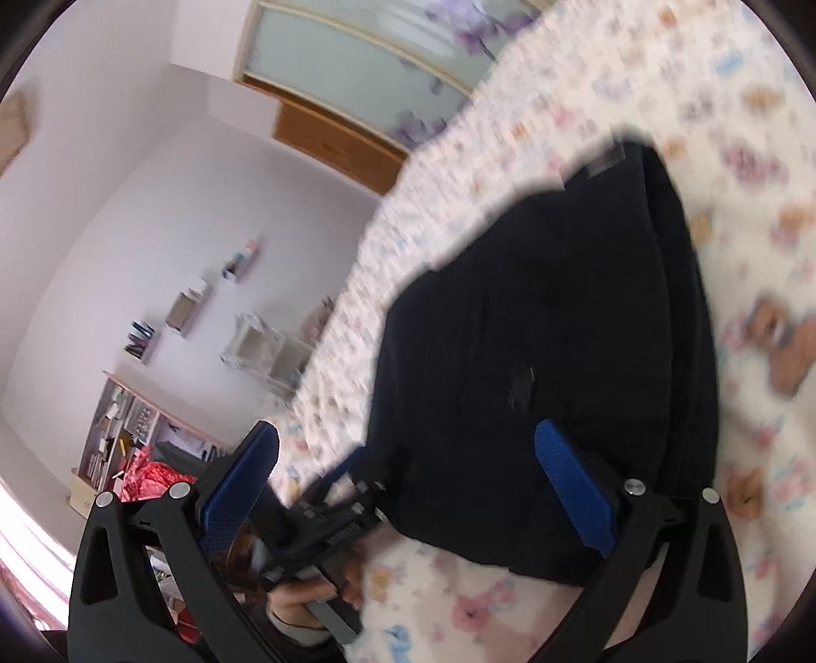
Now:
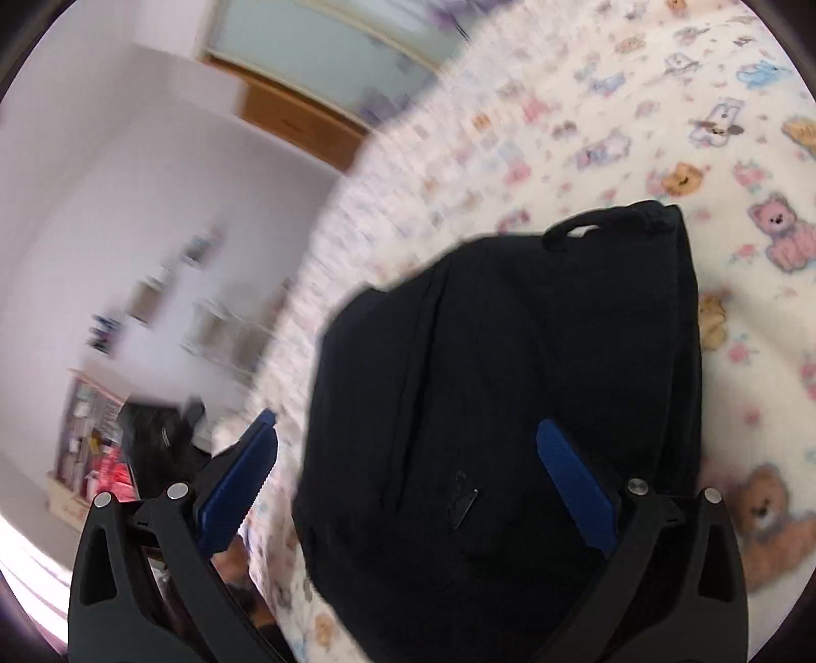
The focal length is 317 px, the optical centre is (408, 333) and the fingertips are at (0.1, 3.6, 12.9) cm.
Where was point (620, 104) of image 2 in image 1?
[628, 103]
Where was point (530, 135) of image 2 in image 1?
[560, 136]
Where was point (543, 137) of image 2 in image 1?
[571, 135]
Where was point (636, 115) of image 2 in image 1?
[639, 109]
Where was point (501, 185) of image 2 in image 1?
[541, 175]
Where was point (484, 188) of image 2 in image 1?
[527, 180]
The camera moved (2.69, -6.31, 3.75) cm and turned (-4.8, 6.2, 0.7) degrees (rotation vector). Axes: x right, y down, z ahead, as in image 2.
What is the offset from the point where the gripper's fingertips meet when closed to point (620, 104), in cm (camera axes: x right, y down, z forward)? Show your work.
Same point in image 1: (628, 103)
Lens distortion: too large to triangulate
Estimated depth ≈ 13.7 cm
Right of the camera ≈ 14.7 cm
Down from the camera ≈ -15.9 cm
Offset = (right, down, depth) - fingertips = (14.7, -15.9, 13.7) - (0.1, 3.6, 12.9) = (14.6, -19.5, 0.8) cm
Would the fingertips close on that exact spot? no
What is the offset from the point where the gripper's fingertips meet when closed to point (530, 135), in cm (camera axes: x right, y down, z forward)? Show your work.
Same point in image 1: (560, 136)
Lens distortion: too large to triangulate
Estimated depth ≈ 22.3 cm
Right of the camera ≈ 10.6 cm
Down from the camera ≈ -17.3 cm
Offset = (right, down, depth) - fingertips = (10.6, -17.3, 22.3) - (0.1, 3.6, 12.9) = (10.5, -20.9, 9.4) cm
Would the fingertips close on that exact spot? no
